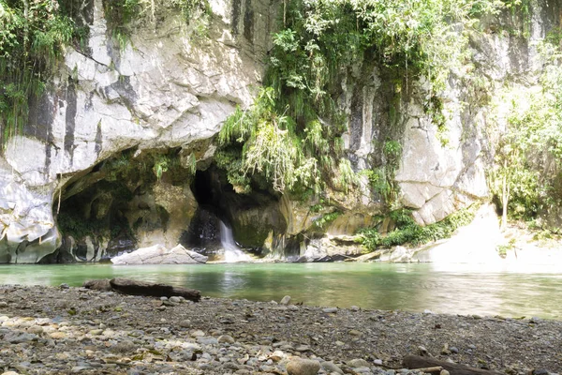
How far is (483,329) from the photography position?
4016 millimetres

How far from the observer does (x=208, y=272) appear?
35.8ft

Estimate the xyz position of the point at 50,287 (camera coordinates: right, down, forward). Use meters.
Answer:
(-3.40, 1.47, 6.62)

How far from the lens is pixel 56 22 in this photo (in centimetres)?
1246

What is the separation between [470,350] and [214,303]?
285 cm

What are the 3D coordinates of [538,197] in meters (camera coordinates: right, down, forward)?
(10.37, 0.40, 18.12)

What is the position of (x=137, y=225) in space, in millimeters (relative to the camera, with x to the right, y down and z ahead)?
(-5680, 1499, 17750)

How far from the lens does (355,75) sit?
655 inches

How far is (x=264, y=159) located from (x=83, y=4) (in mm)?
7073

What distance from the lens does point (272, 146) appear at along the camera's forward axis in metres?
14.1

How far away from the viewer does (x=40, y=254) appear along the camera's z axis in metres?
14.2

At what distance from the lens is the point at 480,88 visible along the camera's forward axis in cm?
1886

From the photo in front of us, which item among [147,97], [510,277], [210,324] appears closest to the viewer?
[210,324]

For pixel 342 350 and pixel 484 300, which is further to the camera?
pixel 484 300

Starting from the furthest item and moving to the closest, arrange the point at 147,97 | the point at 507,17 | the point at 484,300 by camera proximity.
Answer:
the point at 507,17 → the point at 147,97 → the point at 484,300

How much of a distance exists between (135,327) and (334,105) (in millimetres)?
13788

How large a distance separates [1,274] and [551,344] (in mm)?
10300

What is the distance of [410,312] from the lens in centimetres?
489

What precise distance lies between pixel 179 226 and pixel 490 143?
13.2m

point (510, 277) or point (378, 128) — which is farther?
point (378, 128)

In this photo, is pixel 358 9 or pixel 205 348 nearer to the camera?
pixel 205 348

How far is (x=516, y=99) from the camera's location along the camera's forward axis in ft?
59.0

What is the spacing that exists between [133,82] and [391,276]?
31.0 ft
